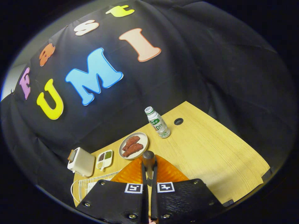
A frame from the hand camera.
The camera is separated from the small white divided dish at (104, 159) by 54.8 cm.
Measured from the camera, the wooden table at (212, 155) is 28.7 cm away.
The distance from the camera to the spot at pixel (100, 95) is 59.3 cm.
